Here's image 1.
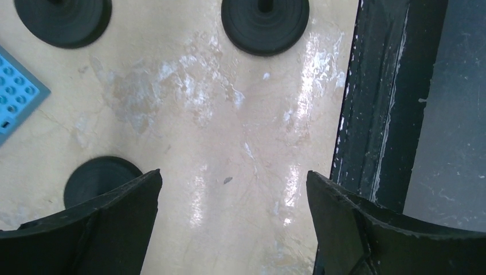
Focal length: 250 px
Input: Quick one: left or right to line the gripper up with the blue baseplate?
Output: left
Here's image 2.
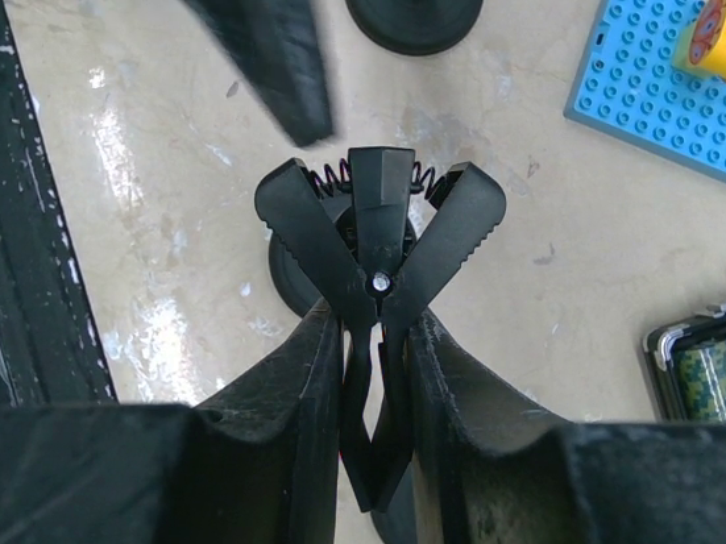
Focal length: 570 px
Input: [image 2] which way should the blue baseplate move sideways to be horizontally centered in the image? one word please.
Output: left
